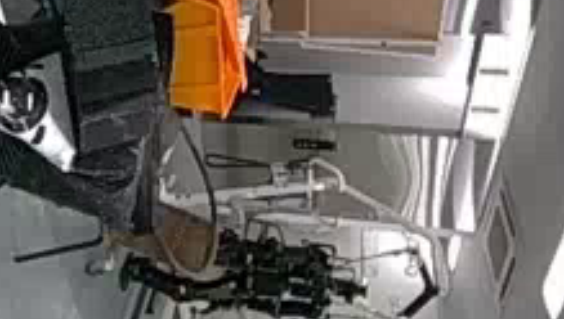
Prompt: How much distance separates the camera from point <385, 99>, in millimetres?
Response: The camera is 5125 millimetres from point <385, 99>.

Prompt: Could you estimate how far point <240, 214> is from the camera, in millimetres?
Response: 3911 millimetres, roughly.

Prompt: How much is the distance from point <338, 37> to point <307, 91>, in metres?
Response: Somewhere around 1.456 metres.

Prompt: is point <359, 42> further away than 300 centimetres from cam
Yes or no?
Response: yes

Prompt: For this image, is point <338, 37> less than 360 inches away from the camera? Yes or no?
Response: yes

